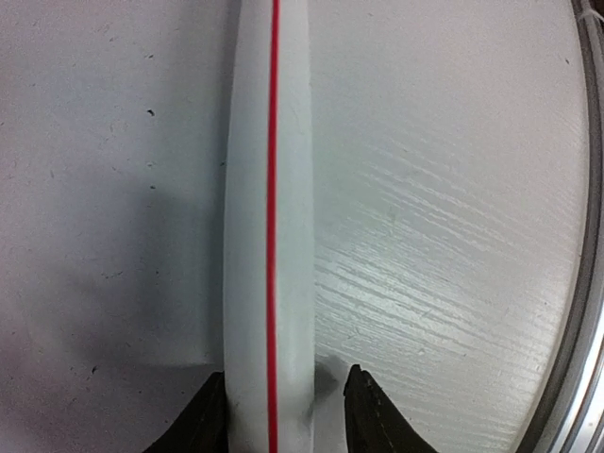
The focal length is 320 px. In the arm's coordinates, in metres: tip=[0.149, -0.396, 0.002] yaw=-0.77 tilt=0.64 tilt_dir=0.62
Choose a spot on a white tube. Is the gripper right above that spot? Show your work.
White tube: at (246, 359)
Where the gripper would land: (295, 383)
Offset right in the image ≈ -0.015 m
Offset up in the image ≈ 0.011 m
Image right, in the arm's axes = (cos(yaw), sin(yaw)) = (cos(-0.77), sin(-0.77)) = (0.718, -0.696)
Image up, in the arm's axes = (-sin(yaw), cos(yaw)) = (0.696, 0.718)
Move = offset right · image right + offset up · image up = -0.015 · (0.718, -0.696) + 0.011 · (0.696, 0.718) = (-0.003, 0.018) m
Goal = tip + move = (0.149, -0.396) + (-0.003, 0.018) = (0.146, -0.378) m
Length of the move = √((-0.003)² + 0.018²) = 0.018 m
Lined up (within 0.02 m)? 0.018 < 0.02, so yes
